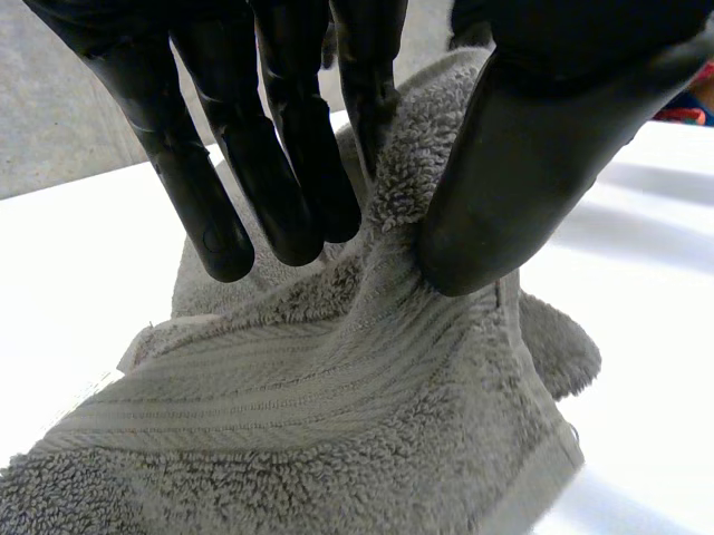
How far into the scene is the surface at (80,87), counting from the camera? around 66.0 centimetres
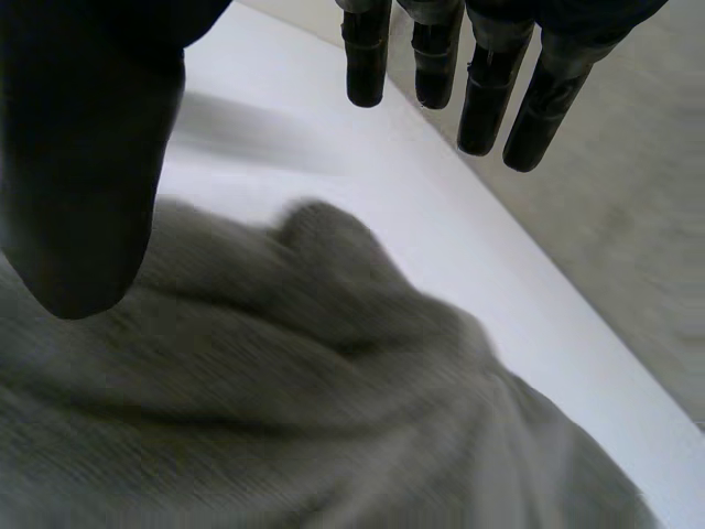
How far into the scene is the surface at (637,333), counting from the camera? around 60.8 centimetres
